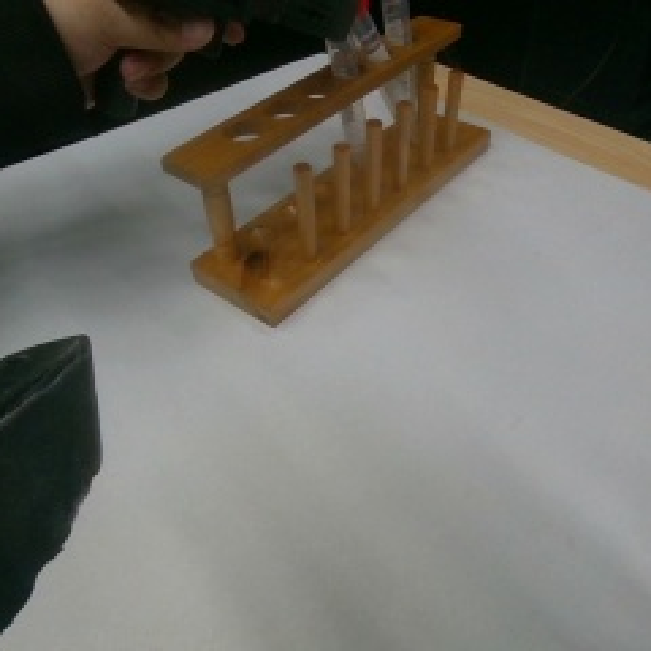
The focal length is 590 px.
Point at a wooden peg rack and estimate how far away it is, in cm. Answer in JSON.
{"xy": [275, 259], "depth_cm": 34.5}
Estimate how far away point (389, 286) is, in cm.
34.5
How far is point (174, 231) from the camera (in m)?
0.397
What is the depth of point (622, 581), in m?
0.219
